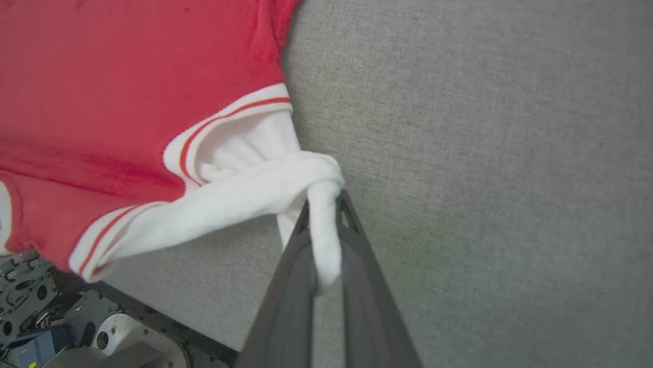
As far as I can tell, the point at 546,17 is 0.15m from the camera.
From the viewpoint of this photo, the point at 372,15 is 0.16m away.
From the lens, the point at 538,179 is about 0.13m away.
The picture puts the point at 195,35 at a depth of 0.17m.
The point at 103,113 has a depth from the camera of 0.17m.
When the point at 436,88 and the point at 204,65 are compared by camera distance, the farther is the point at 204,65.
